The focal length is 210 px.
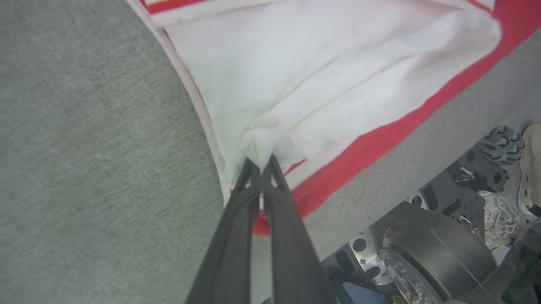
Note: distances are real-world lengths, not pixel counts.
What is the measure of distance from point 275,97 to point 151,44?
0.216 feet

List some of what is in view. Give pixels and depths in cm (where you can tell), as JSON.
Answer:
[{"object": "pale shoe", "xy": [533, 169]}, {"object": "garment", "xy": [296, 84], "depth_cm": 11.5}]

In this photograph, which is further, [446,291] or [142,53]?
[446,291]

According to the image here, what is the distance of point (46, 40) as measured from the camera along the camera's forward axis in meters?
0.09

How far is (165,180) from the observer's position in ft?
0.36

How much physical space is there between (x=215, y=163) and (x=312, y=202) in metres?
0.07

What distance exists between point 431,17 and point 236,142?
0.15m

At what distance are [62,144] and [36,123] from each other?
0.01 m

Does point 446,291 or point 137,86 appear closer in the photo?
point 137,86

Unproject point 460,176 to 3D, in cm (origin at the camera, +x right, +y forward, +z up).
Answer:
(46.3, 48.1, -8.0)

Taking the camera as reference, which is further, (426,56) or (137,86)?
(426,56)

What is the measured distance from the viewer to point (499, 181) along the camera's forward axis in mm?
467

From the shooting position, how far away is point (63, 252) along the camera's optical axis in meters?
0.11

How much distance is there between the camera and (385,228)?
0.38 metres

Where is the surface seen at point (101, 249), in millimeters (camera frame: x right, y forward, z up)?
(-92, 110, -59)

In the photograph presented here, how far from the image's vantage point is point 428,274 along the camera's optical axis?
11.42 inches

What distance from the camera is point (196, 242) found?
0.394 feet

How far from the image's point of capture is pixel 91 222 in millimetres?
107
